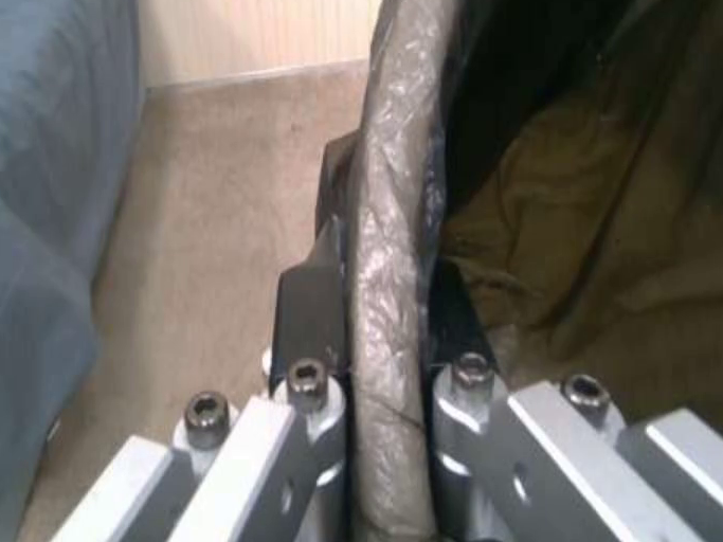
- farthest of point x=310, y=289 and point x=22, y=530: point x=22, y=530
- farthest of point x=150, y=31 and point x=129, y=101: point x=150, y=31
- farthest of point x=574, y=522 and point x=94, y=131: point x=94, y=131
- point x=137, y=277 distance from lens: 728 millimeters
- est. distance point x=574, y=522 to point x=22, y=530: 603 millimeters
